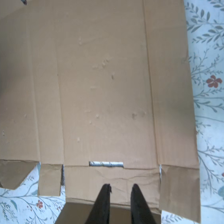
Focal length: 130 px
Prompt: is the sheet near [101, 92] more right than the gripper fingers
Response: No

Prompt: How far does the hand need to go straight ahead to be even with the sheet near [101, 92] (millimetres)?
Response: 135

